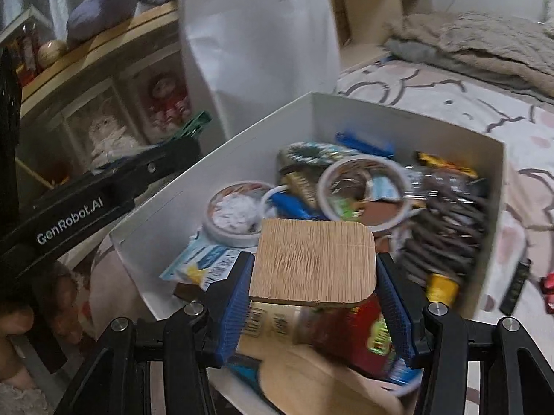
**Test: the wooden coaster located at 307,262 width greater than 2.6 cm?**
yes

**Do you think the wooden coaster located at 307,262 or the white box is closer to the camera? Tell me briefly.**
That's the wooden coaster.

